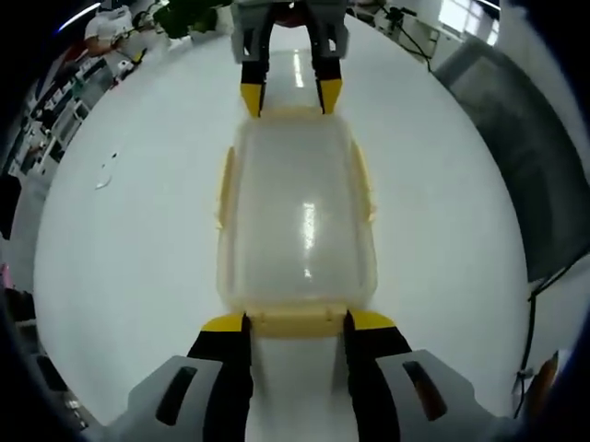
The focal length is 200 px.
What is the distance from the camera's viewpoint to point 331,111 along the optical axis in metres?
0.173

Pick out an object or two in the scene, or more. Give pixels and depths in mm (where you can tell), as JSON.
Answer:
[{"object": "white table", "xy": [129, 239]}, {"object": "container", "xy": [297, 221], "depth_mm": 146}]

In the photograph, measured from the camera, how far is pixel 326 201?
0.152m

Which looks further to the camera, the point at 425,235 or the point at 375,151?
the point at 375,151

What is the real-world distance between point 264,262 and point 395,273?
0.098 m

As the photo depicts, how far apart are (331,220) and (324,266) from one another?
0.035m

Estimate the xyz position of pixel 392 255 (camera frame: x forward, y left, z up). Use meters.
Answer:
(0.136, -0.070, -0.025)

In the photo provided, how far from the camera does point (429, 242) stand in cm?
13.8

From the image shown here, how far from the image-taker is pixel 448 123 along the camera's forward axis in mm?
193

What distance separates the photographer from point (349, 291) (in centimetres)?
12.7

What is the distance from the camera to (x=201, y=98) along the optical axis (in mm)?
213

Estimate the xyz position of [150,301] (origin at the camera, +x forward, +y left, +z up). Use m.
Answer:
(0.124, 0.131, -0.070)

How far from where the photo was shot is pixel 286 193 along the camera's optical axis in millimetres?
154

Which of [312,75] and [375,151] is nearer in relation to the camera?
[375,151]

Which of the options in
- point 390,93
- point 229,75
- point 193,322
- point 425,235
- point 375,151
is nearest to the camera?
point 193,322

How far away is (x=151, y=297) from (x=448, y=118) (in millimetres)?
423

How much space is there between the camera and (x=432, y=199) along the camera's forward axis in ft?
0.498

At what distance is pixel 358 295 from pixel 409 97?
27.6cm
